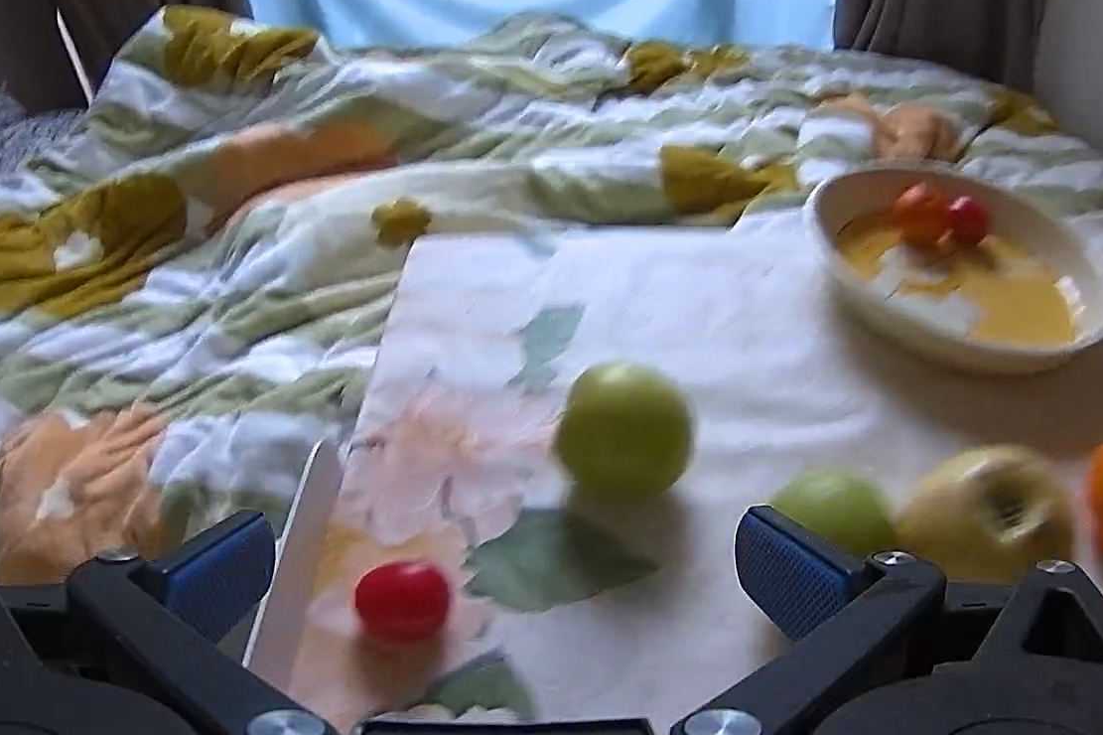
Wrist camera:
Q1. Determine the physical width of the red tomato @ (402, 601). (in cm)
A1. 3.2 centimeters

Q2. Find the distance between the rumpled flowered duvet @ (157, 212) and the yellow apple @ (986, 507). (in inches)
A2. 36.0 inches

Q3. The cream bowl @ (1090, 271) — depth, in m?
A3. 0.333 meters

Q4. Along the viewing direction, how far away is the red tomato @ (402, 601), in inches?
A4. 9.3 inches

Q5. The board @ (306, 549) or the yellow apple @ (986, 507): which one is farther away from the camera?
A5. The board

